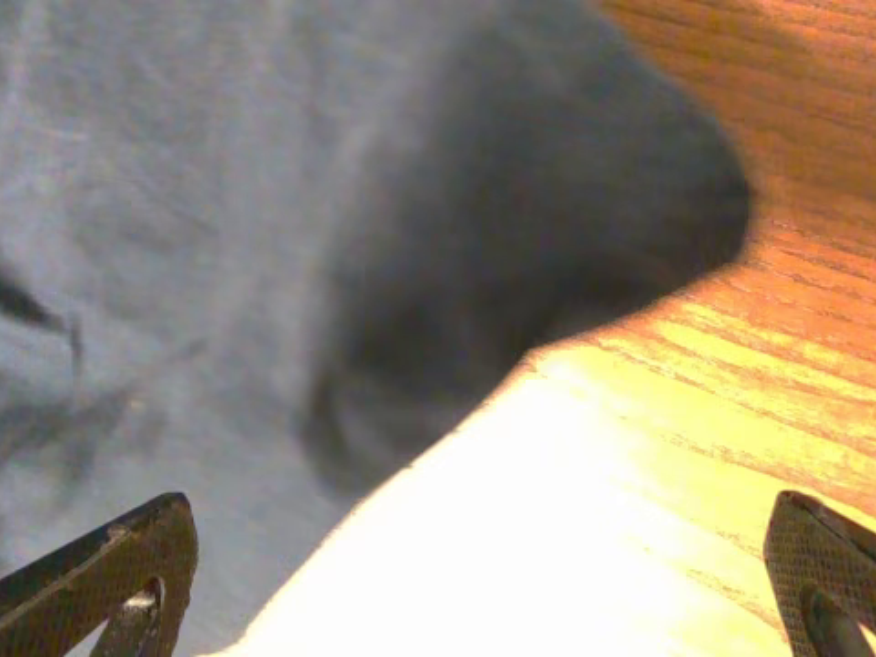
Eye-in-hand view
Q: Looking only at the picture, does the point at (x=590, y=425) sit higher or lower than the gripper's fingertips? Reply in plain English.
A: In the picture, the point at (x=590, y=425) appears higher than the gripper's fingertips.
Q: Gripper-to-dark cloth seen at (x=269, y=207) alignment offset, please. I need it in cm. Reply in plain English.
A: Jog 6.8 centimeters left and 2.6 centimeters up.
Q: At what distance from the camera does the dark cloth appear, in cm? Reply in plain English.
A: I'd estimate 19.3 centimeters.
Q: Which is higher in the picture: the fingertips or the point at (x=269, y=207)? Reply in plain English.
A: The point at (x=269, y=207) is higher in the picture.
